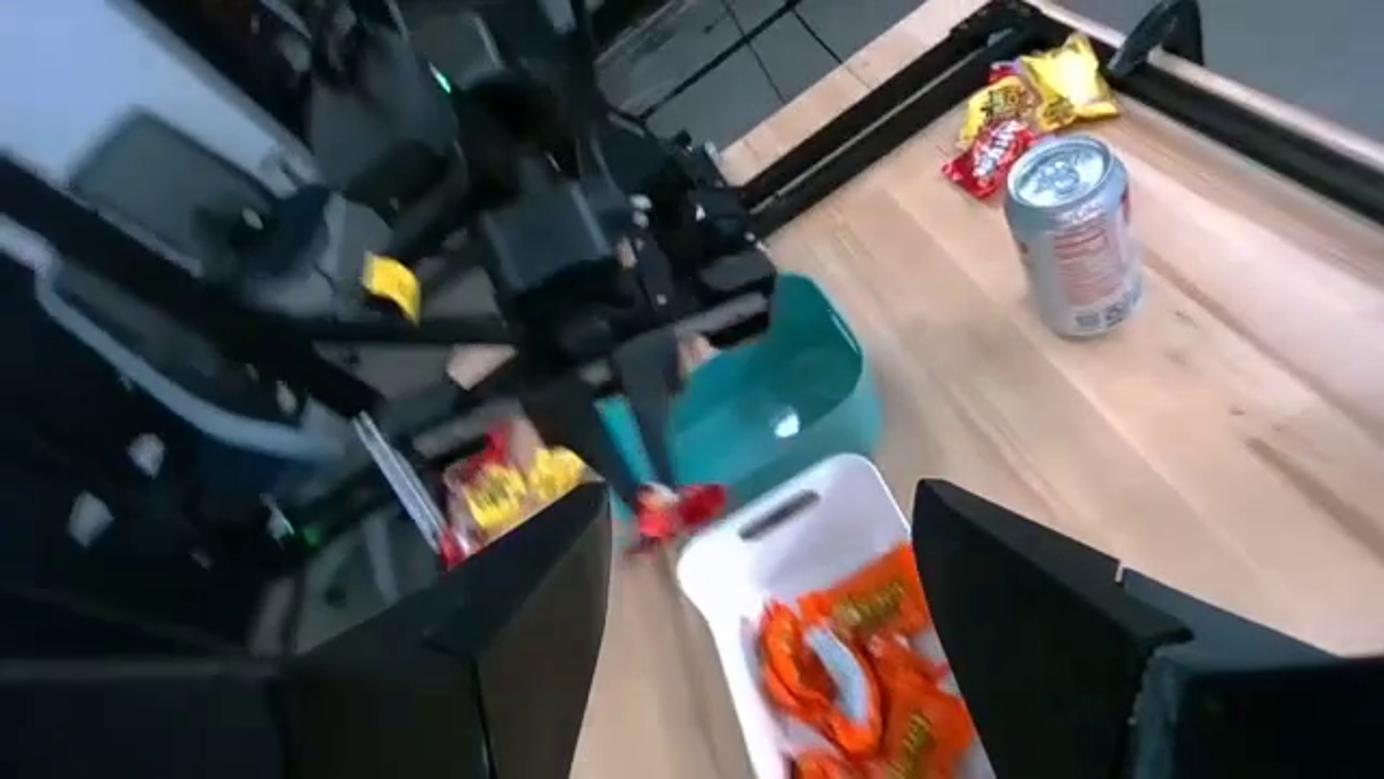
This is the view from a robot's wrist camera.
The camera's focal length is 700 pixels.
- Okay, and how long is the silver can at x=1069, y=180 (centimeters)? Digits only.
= 12.7
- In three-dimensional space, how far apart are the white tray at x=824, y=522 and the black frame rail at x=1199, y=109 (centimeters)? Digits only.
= 40.1
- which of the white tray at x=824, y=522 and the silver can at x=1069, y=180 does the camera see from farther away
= white tray
